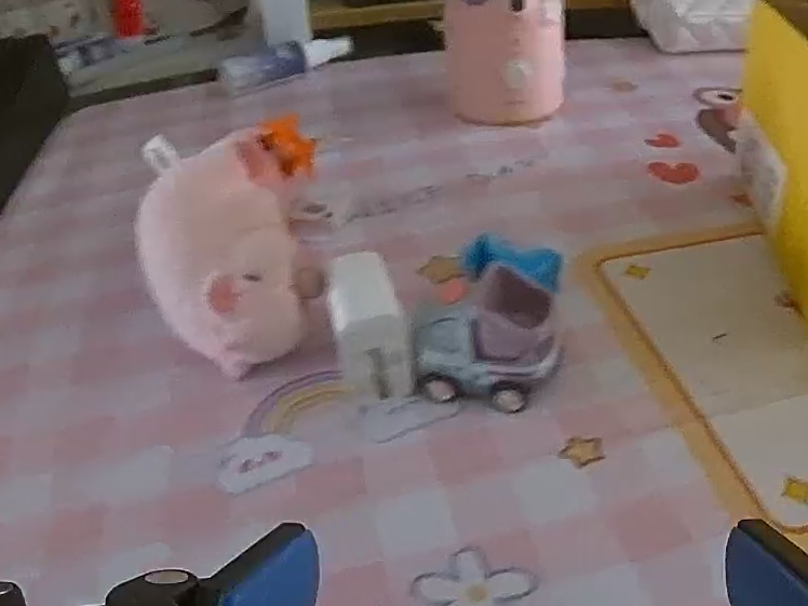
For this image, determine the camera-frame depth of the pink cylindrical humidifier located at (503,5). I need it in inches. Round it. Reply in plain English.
From the viewpoint of this photo, the pink cylindrical humidifier located at (503,5) is 19 inches away.

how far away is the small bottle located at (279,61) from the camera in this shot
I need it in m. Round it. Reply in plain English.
Seen from the camera, the small bottle located at (279,61) lies at a depth of 0.62 metres.

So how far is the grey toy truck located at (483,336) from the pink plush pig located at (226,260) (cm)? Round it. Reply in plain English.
The Euclidean distance from the grey toy truck located at (483,336) to the pink plush pig located at (226,260) measures 11 centimetres.

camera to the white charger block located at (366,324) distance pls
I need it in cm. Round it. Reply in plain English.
Seen from the camera, the white charger block located at (366,324) lies at a depth of 30 centimetres.

